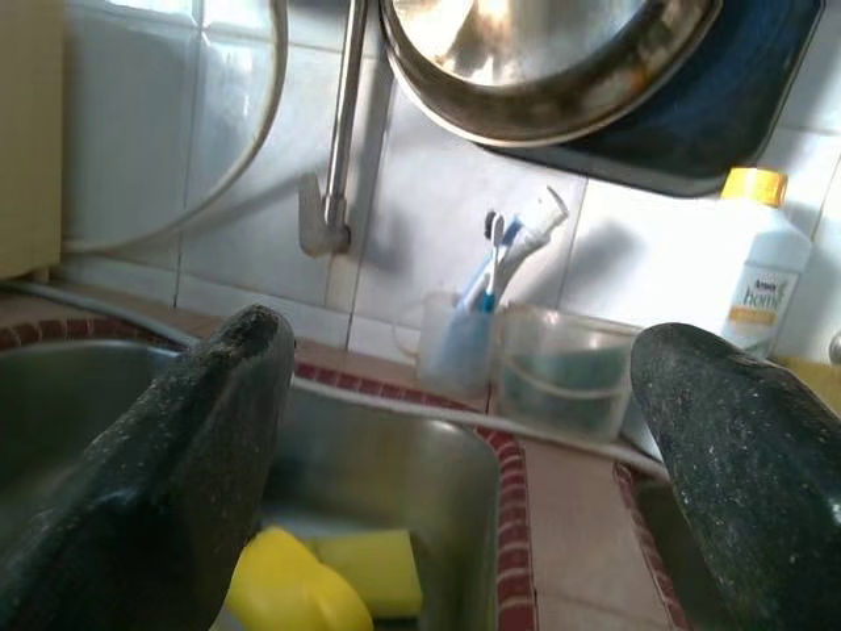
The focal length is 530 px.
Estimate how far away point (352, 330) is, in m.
0.521
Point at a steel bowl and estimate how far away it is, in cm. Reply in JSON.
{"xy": [509, 72], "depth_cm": 38.3}
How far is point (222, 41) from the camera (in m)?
0.491
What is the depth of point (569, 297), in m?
0.483
